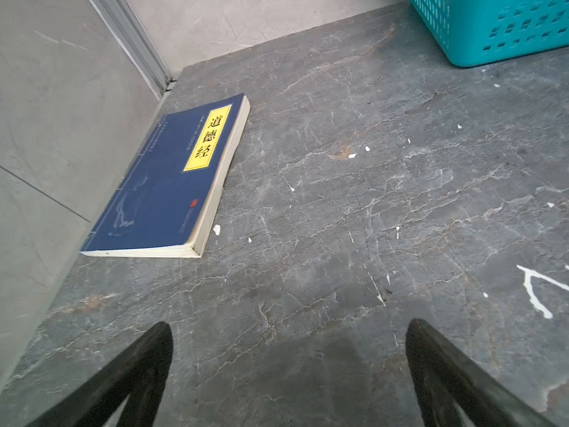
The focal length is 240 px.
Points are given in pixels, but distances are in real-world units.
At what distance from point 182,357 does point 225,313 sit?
36 millimetres

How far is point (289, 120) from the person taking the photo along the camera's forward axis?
0.862 feet

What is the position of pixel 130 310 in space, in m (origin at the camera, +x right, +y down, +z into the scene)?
(-0.120, 0.070, 0.190)

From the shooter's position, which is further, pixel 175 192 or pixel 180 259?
pixel 175 192

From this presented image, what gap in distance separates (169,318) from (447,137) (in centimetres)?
25.0

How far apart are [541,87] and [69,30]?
524mm

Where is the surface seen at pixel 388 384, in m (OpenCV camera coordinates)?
(0.052, 0.079, 0.119)

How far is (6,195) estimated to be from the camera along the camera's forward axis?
24.5 centimetres

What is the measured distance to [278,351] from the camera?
0.143 metres

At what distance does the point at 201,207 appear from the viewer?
0.204 metres

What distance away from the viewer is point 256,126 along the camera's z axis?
276 millimetres

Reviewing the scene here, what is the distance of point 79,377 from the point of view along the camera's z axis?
17.3 centimetres

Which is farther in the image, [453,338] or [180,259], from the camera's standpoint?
[180,259]

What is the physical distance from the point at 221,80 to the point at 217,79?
0.012m

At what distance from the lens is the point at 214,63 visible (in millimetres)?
422

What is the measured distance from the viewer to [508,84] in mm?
199

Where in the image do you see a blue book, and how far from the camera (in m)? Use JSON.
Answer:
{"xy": [170, 185], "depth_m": 0.240}

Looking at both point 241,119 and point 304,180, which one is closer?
point 304,180
